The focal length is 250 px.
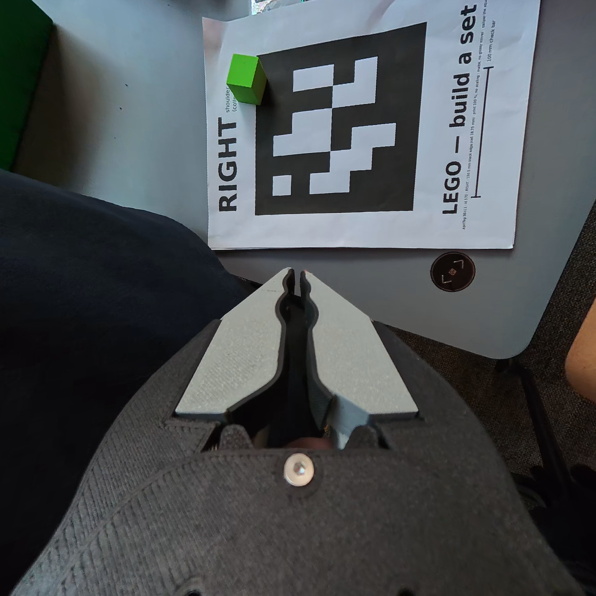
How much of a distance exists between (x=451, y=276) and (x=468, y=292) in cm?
2.0

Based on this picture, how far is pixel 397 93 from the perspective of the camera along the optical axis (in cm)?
21.7

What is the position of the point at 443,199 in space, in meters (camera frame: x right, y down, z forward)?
(0.126, -0.085, 0.216)

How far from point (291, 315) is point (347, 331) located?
15.5 cm

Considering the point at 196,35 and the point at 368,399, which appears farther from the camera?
the point at 196,35

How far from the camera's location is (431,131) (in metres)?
0.214

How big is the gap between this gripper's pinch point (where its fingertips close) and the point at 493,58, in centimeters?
24.0

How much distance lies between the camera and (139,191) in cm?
28.8

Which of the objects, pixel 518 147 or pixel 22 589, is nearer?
pixel 22 589

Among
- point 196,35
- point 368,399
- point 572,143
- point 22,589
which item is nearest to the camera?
point 22,589

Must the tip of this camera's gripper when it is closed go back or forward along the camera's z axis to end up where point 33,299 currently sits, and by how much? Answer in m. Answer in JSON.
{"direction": "back", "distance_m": 0.033}

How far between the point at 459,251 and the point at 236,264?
212 mm

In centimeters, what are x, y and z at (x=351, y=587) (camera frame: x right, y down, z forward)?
(0.8, 4.3, 3.7)

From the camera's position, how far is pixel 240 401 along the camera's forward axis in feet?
0.217

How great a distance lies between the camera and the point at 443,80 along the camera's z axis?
0.208 meters

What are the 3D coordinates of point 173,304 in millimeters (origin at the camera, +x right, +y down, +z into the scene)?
(-87, 5, 176)

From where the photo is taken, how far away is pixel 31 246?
0.447ft

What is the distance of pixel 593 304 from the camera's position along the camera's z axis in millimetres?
167

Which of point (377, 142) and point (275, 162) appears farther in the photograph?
point (275, 162)

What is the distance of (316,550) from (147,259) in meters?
0.197

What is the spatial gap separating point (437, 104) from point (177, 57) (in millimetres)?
265

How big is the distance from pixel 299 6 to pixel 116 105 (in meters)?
0.220

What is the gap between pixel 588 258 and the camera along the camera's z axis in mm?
741

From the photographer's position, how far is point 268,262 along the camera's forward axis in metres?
0.260

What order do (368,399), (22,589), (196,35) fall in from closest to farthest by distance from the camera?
(22,589) < (368,399) < (196,35)

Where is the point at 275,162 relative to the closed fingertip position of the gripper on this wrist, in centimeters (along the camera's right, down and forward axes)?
(-2.2, -12.0, 9.5)

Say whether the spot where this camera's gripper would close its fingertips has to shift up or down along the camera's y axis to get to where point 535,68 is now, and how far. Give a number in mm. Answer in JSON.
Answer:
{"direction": "up", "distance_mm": 164}
